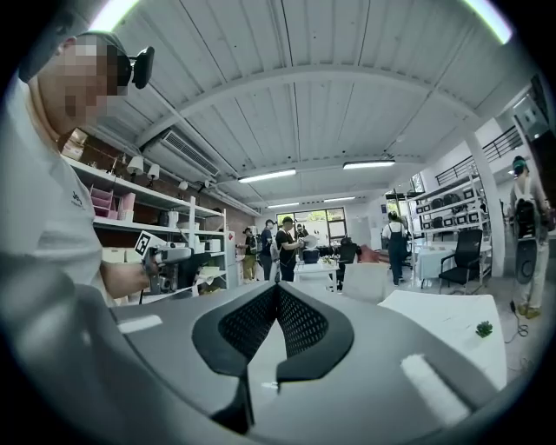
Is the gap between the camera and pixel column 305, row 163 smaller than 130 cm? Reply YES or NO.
NO

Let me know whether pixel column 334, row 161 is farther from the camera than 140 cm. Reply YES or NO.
YES

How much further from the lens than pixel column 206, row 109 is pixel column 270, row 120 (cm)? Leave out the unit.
36

